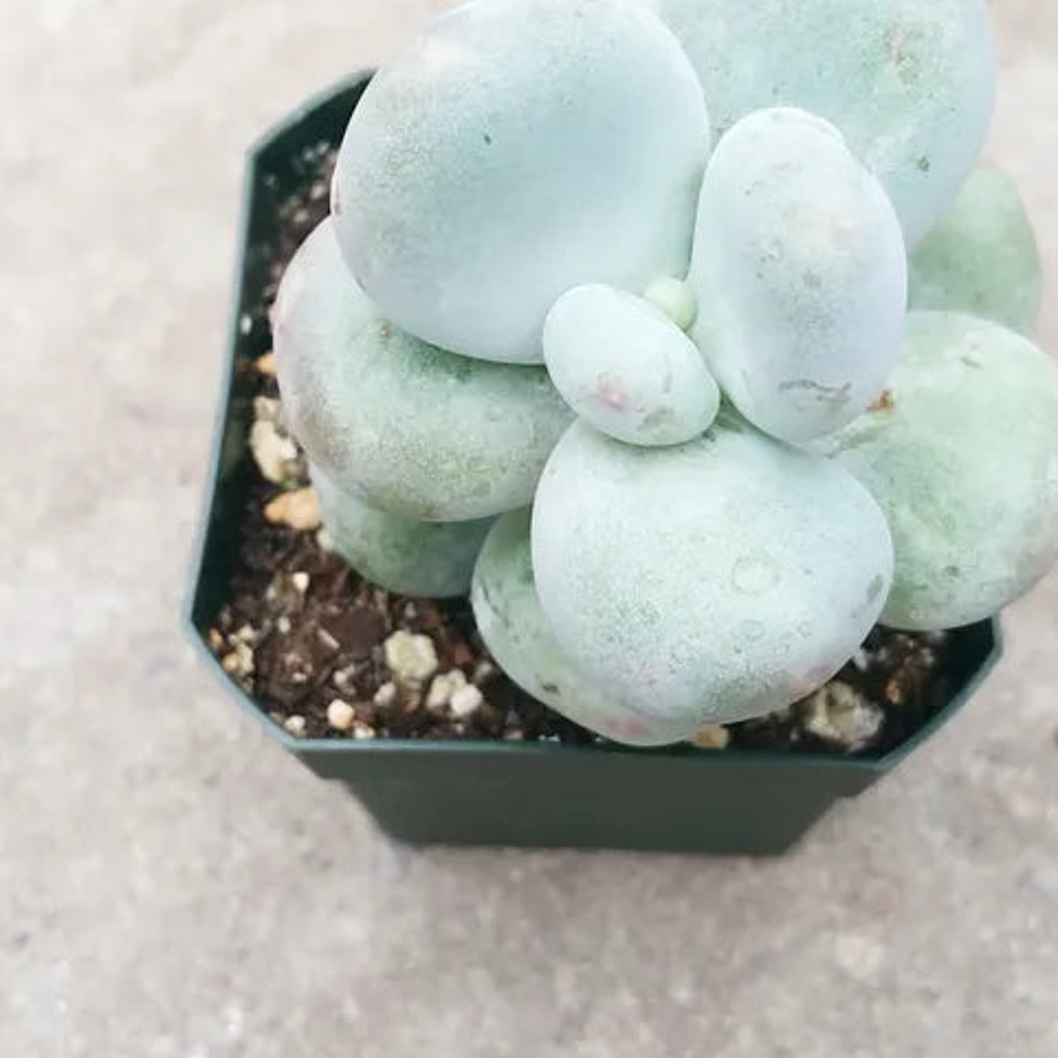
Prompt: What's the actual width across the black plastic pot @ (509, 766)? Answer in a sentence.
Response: I'd put it at 7 centimetres.

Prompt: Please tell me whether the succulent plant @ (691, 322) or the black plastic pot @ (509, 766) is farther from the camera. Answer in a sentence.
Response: The black plastic pot is further away.

